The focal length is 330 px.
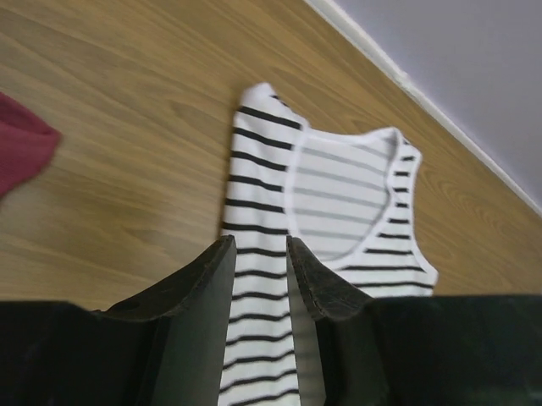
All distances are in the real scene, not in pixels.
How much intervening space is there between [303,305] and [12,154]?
184 millimetres

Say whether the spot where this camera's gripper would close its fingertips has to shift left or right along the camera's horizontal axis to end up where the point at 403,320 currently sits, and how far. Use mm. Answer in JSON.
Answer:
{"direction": "right", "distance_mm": 19}

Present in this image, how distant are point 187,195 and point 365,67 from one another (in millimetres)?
218

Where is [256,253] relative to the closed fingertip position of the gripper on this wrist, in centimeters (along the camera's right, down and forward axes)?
(-0.8, 2.1, 12.5)

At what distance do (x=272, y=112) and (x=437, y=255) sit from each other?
0.287 metres

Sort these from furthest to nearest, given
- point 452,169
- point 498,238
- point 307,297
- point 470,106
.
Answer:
point 498,238, point 452,169, point 470,106, point 307,297

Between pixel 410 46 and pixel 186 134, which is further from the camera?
pixel 410 46

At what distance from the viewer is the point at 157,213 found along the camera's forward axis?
0.235 metres

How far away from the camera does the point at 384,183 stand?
35.1 cm

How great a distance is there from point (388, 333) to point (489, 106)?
0.423m

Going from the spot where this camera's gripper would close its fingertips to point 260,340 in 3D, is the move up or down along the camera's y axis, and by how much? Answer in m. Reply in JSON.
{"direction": "down", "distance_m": 0.097}

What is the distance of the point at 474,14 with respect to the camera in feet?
0.883

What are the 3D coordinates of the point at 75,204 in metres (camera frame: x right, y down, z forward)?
(-0.125, -0.002, 0.209)

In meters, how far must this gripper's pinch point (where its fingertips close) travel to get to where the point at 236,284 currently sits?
0.128

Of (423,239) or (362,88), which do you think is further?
(423,239)

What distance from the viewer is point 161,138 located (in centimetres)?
23.2

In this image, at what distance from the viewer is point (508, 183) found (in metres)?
0.488

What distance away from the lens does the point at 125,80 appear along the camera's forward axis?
0.716ft

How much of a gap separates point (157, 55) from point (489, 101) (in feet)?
1.125

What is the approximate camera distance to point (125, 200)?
224mm

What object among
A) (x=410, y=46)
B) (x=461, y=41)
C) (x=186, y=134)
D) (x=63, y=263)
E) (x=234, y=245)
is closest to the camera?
(x=234, y=245)

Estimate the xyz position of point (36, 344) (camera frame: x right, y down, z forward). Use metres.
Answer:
(-0.023, 0.013, 0.032)

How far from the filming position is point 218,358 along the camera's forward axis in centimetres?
10.2

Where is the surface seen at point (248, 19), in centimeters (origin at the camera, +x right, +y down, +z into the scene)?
(-2.0, -14.9, 26.0)

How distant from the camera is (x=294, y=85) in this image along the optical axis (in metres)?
0.286

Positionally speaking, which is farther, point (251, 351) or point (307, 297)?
point (251, 351)

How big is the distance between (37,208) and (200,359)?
17.8 centimetres
